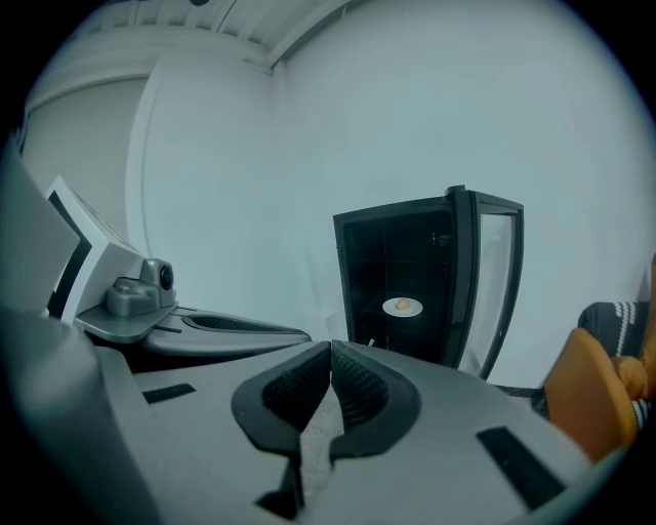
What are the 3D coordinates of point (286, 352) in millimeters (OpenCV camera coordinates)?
(-25, 53, 82)

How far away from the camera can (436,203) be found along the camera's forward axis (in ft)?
1.03

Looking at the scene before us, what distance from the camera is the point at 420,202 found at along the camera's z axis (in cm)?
33.8

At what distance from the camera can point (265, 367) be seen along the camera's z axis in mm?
62

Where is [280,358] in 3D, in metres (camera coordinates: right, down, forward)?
(-0.026, 0.051, 0.073)

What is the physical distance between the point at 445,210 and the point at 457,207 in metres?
0.05

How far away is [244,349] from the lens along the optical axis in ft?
0.27

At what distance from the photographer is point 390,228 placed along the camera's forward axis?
68.0cm

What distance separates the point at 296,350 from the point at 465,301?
380 millimetres

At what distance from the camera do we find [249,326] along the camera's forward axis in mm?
119

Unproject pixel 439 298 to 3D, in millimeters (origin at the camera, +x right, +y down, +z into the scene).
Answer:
(491, 162, 601)

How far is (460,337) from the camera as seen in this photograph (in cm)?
29.2

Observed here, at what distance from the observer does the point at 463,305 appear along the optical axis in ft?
0.92

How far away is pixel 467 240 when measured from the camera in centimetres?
25.4

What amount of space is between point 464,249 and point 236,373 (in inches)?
15.52
